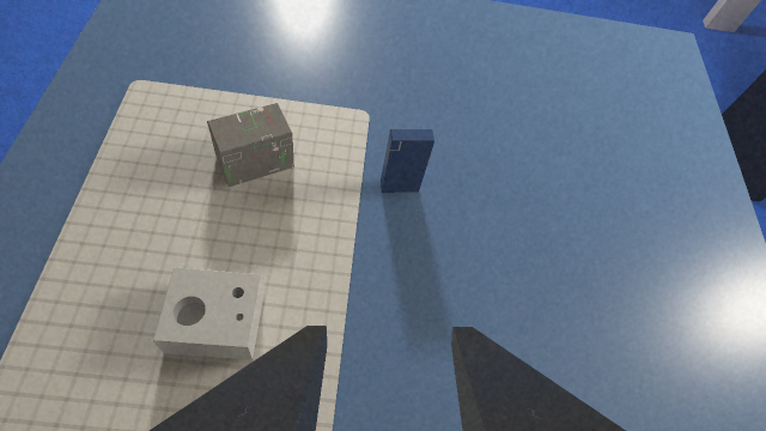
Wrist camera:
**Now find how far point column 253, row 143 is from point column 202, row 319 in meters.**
0.161 meters

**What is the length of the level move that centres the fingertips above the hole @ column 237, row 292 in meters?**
0.146 meters

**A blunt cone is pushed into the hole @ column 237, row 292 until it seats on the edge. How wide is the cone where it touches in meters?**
0.009 meters

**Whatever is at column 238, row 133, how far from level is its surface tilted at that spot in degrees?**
0°

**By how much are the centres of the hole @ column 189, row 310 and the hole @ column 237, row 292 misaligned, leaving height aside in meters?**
0.038 meters

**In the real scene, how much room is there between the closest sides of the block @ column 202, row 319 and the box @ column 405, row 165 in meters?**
0.152 meters

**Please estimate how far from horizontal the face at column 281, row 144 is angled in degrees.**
90°

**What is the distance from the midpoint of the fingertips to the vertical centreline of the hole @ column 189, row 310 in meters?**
0.158 meters

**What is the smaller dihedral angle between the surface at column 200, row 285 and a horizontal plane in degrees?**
0°

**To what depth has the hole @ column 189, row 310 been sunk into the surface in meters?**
0.014 meters

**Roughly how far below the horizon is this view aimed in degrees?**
58°

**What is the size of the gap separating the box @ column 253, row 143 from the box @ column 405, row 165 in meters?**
0.088 meters

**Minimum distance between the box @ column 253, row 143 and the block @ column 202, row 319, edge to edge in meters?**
0.102 meters

